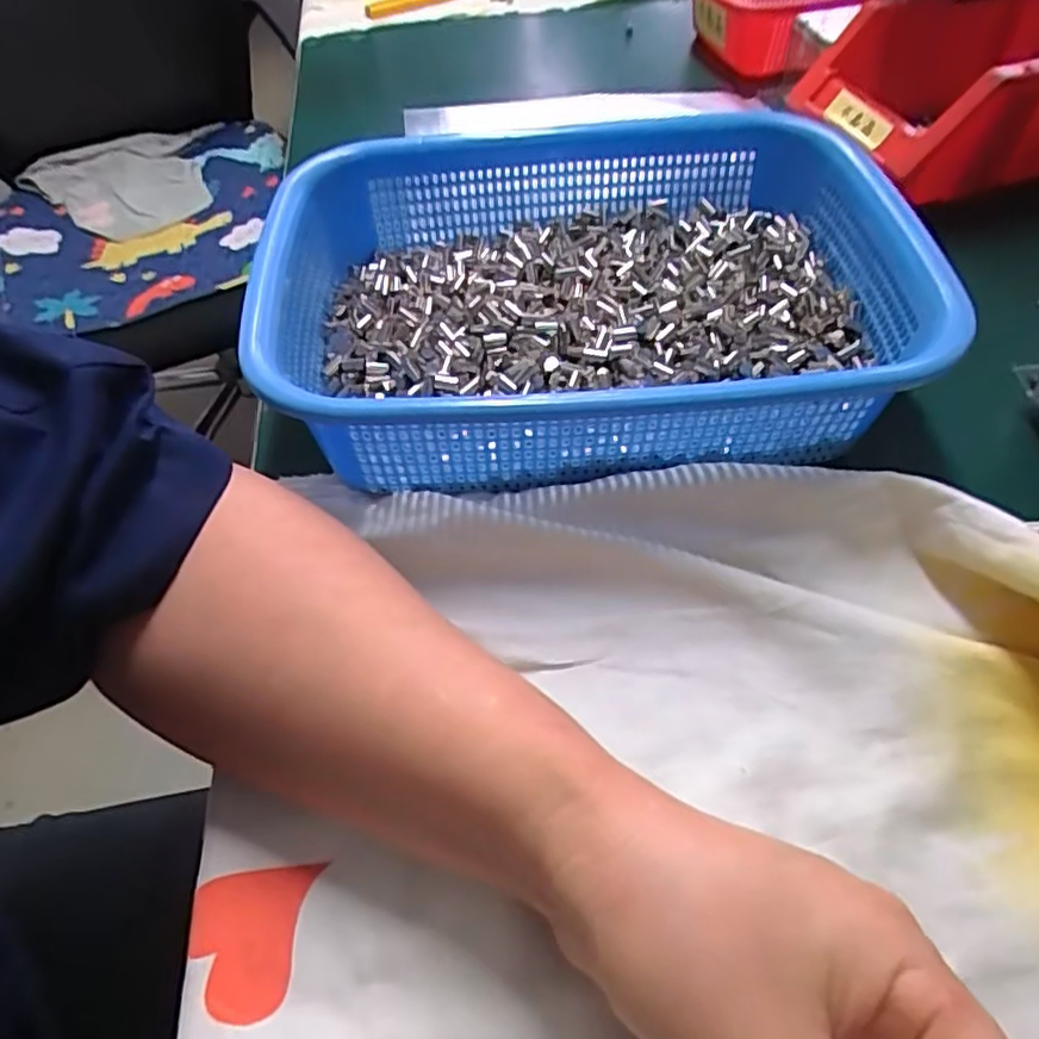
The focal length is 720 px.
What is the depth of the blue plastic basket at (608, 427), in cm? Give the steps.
Endpoints: (237, 344), (965, 289)
Real span ~ 33.8 cm
Span in the image = sqrt((965 - 237)**2 + (344 - 289)**2) = 730 px
Distance = focal length * real span / span in the image = 720 * 33.8 / 730 = 33.3 cm
